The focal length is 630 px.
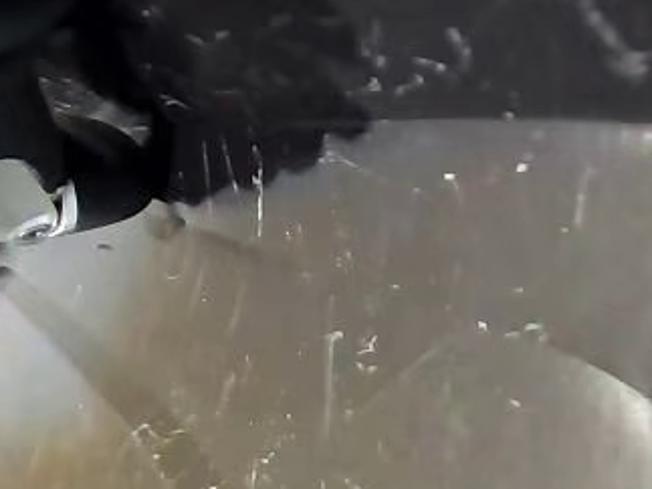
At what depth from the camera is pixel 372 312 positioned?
88mm

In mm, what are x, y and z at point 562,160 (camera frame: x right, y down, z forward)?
(29, -10, 78)

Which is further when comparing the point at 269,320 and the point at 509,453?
the point at 269,320

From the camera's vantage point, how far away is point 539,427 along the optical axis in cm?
7.3

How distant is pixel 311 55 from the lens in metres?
0.087

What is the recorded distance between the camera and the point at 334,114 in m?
0.094

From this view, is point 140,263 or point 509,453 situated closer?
point 509,453

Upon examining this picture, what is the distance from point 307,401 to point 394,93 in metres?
0.045

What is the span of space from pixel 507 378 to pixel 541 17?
0.042 metres

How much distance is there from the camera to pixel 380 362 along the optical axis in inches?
3.41

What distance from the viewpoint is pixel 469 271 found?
82 millimetres

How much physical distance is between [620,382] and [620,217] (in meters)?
0.018

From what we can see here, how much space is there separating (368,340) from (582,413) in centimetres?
2.9

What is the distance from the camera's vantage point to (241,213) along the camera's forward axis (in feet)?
0.349

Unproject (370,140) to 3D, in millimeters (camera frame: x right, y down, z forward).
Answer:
(7, -15, 93)

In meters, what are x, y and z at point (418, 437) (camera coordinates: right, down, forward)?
(0.012, 0.024, 0.082)

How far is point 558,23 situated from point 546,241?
0.025 metres

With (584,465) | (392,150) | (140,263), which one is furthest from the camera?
(140,263)

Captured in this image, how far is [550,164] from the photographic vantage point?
7.9 centimetres

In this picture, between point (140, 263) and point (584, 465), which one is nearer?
point (584, 465)

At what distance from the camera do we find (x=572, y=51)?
0.241 ft

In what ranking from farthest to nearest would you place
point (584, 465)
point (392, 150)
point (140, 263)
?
point (140, 263) > point (392, 150) > point (584, 465)
